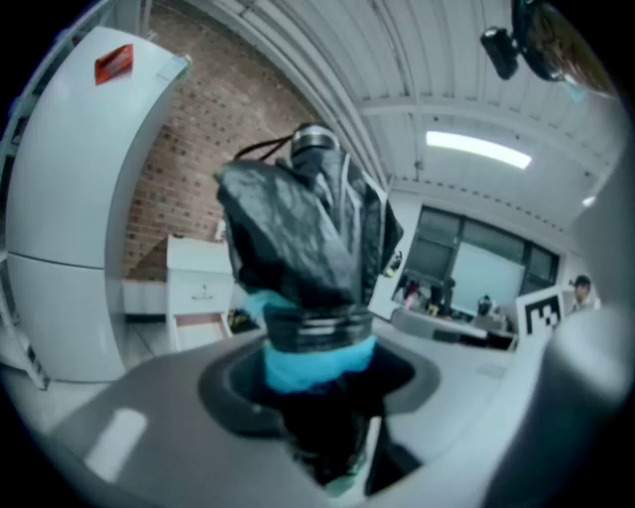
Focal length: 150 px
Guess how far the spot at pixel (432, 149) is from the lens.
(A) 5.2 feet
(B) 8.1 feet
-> (A) 5.2 feet
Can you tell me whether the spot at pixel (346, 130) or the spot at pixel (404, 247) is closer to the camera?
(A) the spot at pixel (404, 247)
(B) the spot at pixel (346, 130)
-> (B) the spot at pixel (346, 130)
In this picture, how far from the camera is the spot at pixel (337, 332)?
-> 0.2 feet
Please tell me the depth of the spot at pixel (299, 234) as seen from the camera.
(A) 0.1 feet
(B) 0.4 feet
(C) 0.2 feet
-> (C) 0.2 feet
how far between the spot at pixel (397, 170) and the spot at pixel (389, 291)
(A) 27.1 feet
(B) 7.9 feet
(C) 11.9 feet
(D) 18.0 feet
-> (B) 7.9 feet
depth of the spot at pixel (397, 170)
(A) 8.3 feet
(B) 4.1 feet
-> (A) 8.3 feet
